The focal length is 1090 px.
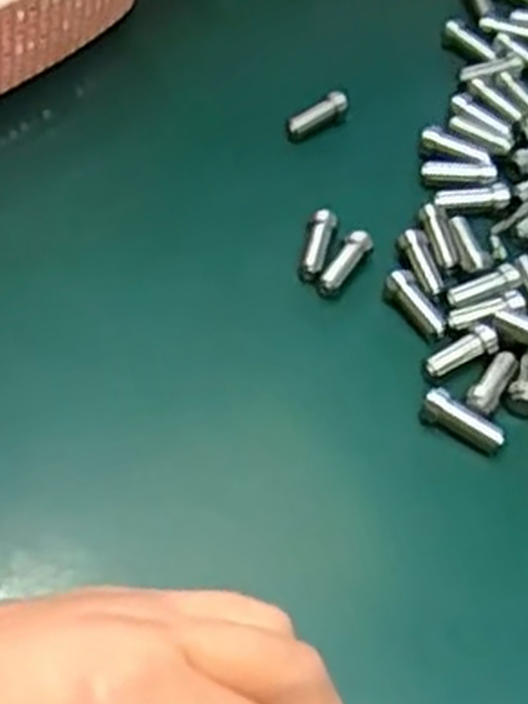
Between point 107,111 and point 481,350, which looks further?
point 107,111

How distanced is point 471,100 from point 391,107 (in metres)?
0.031

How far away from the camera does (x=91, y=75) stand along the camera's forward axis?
17.87 inches

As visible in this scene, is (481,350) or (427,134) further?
(427,134)

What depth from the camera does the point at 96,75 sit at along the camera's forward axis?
1.489ft

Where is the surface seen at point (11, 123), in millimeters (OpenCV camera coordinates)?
(-104, -94, 435)

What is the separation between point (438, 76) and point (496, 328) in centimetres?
12.8

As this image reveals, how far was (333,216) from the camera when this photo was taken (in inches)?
15.74

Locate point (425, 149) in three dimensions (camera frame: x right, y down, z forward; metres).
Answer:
(0.062, -0.078, 0.425)

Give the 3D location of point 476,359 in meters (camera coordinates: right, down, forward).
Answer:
(0.070, 0.002, 0.373)

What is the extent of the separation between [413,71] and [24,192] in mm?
168

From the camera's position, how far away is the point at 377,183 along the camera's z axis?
41.4cm

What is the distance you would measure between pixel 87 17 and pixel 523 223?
0.629 ft

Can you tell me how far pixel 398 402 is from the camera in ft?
1.205

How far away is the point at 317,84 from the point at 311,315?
11.3cm

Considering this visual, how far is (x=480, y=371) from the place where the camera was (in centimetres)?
36.9

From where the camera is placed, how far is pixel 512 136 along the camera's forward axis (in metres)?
0.432

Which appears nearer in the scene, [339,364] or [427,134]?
[339,364]

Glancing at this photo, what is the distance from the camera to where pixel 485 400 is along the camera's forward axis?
360mm

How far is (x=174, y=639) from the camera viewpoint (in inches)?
10.17

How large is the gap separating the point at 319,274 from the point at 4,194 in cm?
12.5
